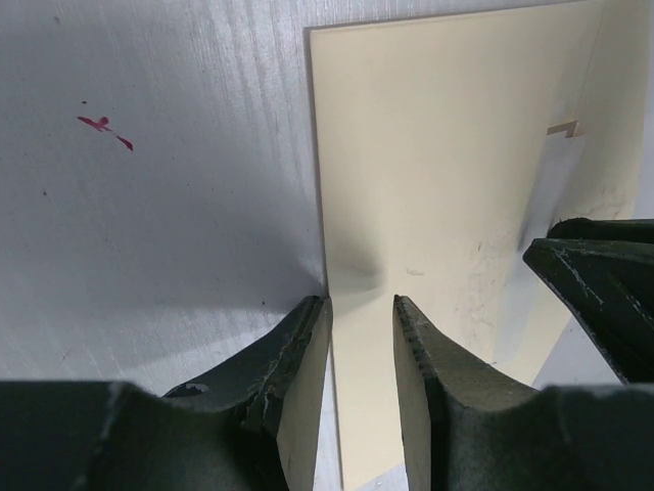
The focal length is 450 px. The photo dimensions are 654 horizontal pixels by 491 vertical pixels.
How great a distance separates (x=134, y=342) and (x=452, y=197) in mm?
111

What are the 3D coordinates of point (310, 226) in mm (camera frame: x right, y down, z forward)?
(-5, -6, 135)

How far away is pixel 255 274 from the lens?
136mm

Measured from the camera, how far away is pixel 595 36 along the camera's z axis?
14.8cm

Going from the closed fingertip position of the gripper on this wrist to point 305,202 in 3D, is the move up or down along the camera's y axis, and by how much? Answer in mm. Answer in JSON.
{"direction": "up", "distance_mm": 32}

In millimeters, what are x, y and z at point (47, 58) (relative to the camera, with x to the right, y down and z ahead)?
(-53, -35, 88)

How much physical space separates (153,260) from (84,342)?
0.029m

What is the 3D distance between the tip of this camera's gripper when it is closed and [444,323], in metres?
0.061

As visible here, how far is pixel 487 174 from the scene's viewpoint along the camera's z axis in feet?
0.514

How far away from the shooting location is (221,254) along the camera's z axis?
0.127 metres

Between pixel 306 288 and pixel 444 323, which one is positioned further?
pixel 444 323

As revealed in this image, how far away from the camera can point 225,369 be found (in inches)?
3.35

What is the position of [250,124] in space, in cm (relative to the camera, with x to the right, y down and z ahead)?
(-1.9, -3.0, 11.2)

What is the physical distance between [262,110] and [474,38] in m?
0.067

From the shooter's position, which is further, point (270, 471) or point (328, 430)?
point (328, 430)

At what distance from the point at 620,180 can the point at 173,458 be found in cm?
22.9

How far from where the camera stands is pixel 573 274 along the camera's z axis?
0.539 ft

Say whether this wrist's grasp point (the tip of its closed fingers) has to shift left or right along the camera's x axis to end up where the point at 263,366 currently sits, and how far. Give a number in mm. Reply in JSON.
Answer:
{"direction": "left", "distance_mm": 23}

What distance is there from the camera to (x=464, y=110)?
0.138 meters

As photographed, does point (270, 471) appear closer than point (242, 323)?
Yes

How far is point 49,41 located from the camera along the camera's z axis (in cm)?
8.7

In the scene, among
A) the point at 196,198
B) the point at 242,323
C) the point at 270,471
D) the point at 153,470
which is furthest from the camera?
the point at 242,323

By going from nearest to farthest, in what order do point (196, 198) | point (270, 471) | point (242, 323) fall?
1. point (270, 471)
2. point (196, 198)
3. point (242, 323)

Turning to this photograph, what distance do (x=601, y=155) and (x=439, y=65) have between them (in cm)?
10.5

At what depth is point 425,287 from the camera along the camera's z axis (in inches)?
6.85

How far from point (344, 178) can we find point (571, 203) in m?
0.120

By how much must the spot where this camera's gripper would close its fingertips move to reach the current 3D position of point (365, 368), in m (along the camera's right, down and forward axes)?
(0.005, 0.032, 0.036)
